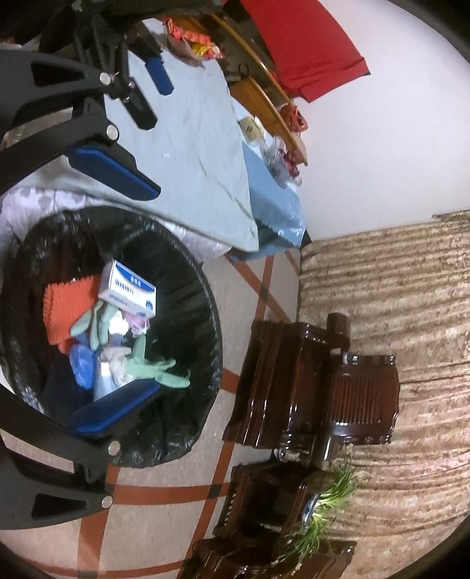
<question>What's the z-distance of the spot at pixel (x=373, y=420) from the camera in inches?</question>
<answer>43.6 in</answer>
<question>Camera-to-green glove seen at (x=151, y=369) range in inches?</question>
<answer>12.2 in</answer>
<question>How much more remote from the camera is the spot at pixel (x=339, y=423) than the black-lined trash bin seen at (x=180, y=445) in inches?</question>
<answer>37.8 in</answer>
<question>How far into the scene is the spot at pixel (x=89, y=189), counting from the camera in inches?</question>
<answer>9.3 in</answer>
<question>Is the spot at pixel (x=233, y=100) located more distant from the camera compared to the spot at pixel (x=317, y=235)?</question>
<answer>no</answer>
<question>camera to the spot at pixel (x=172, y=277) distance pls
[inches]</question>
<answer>14.6 in</answer>
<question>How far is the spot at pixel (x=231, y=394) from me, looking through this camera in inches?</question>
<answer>46.4 in</answer>
